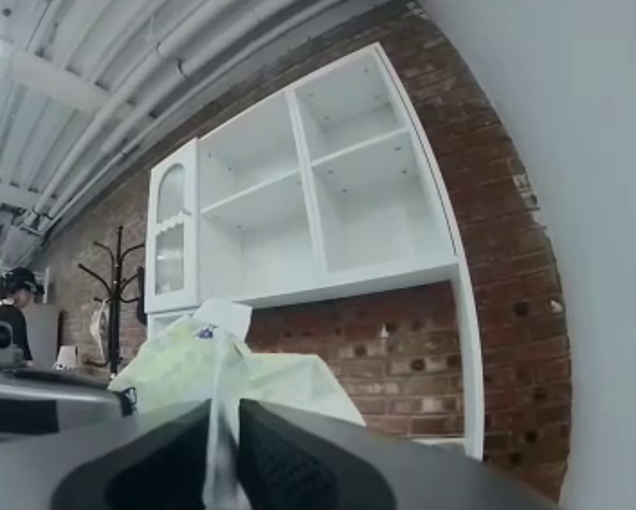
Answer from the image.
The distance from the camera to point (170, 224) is 903 millimetres.
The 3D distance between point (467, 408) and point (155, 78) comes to 2096 millimetres.
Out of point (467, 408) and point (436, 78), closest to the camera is point (467, 408).
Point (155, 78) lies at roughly 1296 millimetres from the camera.
